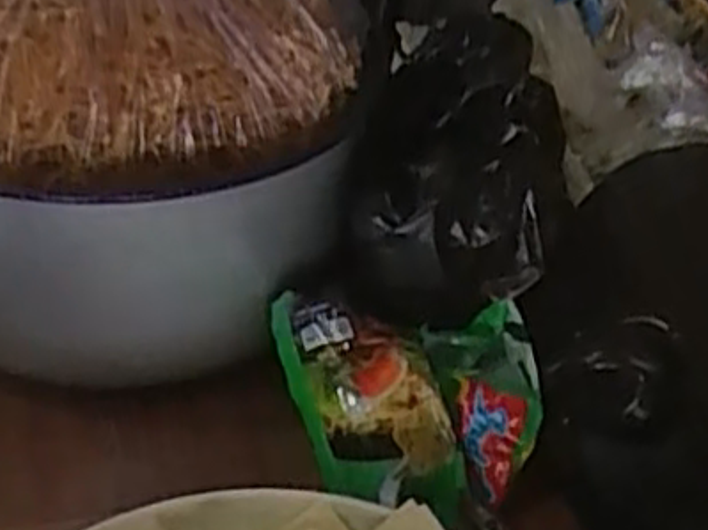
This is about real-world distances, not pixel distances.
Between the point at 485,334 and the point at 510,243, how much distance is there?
0.133 feet

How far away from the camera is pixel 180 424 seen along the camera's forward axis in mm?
470

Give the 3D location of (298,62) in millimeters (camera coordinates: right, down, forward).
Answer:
(-21, -81, 459)

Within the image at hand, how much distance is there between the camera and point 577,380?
16.46 inches

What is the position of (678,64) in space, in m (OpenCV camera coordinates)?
(0.150, -0.092, 0.507)

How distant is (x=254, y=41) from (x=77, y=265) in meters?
0.109

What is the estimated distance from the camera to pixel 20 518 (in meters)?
0.430

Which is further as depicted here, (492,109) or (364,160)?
(492,109)

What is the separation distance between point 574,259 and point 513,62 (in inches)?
3.70

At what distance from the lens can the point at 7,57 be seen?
405 millimetres

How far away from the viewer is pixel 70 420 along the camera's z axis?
1.519ft

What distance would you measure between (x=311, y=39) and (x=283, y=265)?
92 millimetres

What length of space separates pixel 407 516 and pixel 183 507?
0.266 feet

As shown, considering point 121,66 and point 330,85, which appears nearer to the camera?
point 121,66

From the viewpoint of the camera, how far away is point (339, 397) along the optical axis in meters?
0.429

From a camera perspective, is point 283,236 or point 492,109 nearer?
point 283,236

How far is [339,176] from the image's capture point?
0.445 meters

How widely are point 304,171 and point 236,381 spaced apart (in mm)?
113

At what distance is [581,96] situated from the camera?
632 mm

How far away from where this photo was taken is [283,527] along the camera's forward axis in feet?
1.337

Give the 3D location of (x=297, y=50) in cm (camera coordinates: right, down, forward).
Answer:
(-2.2, -8.6, 45.6)
